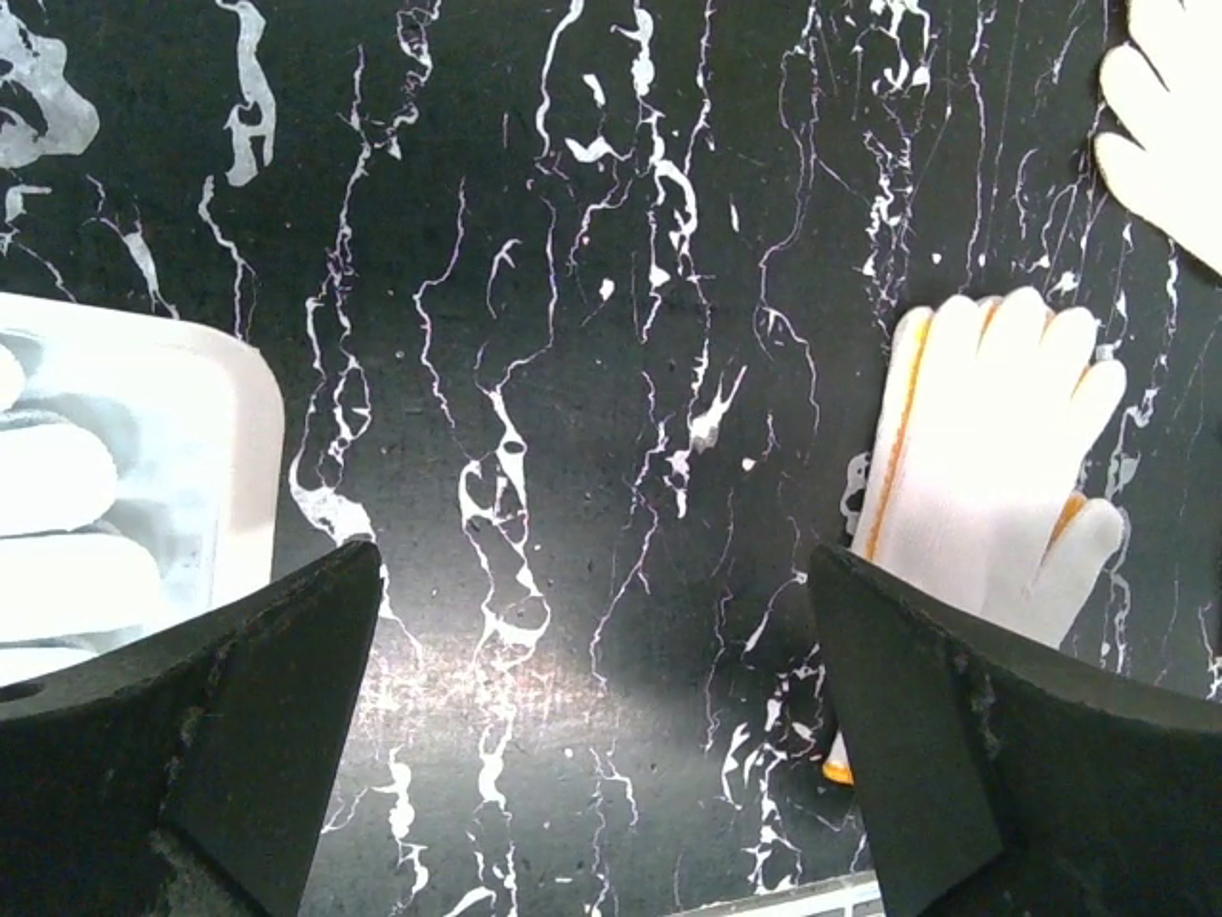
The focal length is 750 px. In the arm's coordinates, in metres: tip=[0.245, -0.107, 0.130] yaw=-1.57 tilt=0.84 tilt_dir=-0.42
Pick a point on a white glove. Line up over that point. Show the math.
White glove: pixel (1159, 81)
Going straight down, the gripper lands at: (455, 481)
Offset right in the image ≈ 0.342 m
Offset up in the image ≈ 0.177 m
Image right, in the arm's axes = (cos(yaw), sin(yaw)) = (cos(-1.57), sin(-1.57)) = (0.001, -1.000)
Image up, in the arm's axes = (-sin(yaw), cos(yaw)) = (1.000, 0.001)
Move = offset right · image right + offset up · image up = 0.342 · (0.001, -1.000) + 0.177 · (1.000, 0.001) = (0.177, -0.342) m
Target = tip + move = (0.245, -0.107) + (0.177, -0.342) = (0.422, -0.449) m
Distance to move = √(0.177² + (-0.342)²) = 0.385 m
Lined up before moving (within 0.02 m)? 0.385 ≥ 0.02, so no
